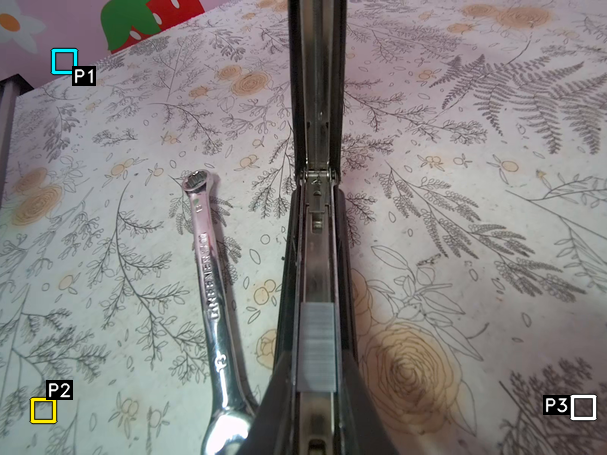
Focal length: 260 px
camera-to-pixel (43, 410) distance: 130 mm
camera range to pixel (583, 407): 88 mm
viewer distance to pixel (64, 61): 401 mm
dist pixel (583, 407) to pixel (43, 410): 228 mm
